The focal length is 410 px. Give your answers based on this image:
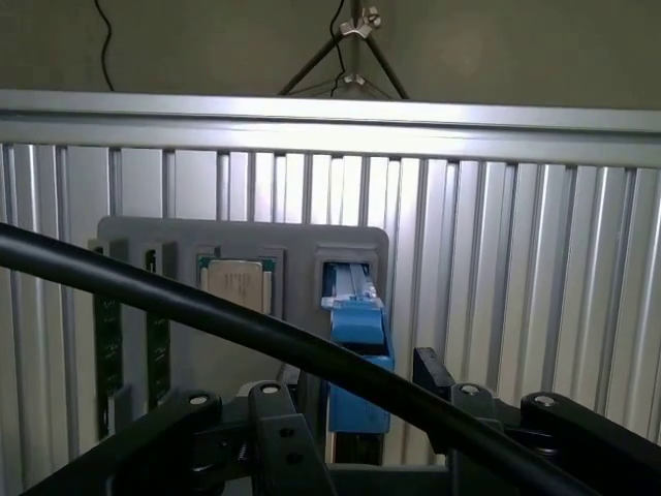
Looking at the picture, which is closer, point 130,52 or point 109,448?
point 109,448

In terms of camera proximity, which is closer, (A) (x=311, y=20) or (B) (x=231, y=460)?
(B) (x=231, y=460)

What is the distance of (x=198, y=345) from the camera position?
0.295m

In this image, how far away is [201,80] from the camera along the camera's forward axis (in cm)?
111.7

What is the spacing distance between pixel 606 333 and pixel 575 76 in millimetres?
1121

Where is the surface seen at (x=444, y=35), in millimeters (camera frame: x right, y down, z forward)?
(321, -609, 1132)

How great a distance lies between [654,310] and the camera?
0.285m

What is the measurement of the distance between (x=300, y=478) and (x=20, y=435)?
0.361 metres

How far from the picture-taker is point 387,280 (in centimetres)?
29.0

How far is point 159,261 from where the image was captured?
266 mm

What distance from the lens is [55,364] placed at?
0.309 m

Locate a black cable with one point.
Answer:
[156,295]

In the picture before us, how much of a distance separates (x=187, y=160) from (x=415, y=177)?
0.527 ft

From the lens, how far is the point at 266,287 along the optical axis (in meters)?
0.271

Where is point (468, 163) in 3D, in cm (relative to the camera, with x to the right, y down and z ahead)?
(9.5, -6.1, 28.0)

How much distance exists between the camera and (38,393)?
31.2cm

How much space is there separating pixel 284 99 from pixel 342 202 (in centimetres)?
8.1

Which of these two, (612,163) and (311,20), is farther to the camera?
(311,20)

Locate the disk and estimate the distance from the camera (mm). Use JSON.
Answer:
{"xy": [357, 341], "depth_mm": 125}
